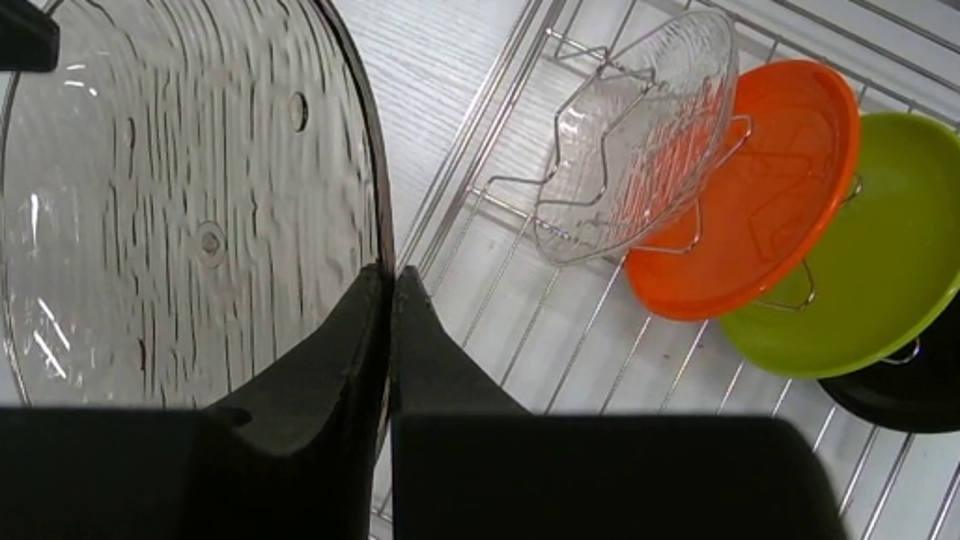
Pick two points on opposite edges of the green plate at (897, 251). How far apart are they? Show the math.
True size ≈ 13.8 cm
Opposite edges: (788, 376), (958, 136)
Size in the image = √((958 - 788)² + (376 - 136)²) = 294 px
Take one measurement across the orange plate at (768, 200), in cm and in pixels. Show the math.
True size ≈ 13.9 cm
Opposite edges: (678, 319), (833, 72)
Size in the image = √((833 - 678)² + (319 - 72)²) = 292 px
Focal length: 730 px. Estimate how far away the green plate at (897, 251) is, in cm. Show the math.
Distance = focal length · true size / size in the image = 730 · 13.8 / 294 = 34.3 cm
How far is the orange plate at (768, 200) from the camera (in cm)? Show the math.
Distance = focal length · true size / size in the image = 730 · 13.9 / 292 = 34.8 cm
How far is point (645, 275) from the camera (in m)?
0.40
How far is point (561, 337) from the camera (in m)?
0.45
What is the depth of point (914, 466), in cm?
44.3
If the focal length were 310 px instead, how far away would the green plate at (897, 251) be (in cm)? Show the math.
Distance = focal length · true size / size in the image = 310 · 13.8 / 294 = 14.6 cm
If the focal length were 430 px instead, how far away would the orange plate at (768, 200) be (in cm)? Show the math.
Distance = focal length · true size / size in the image = 430 · 13.9 / 292 = 20.5 cm
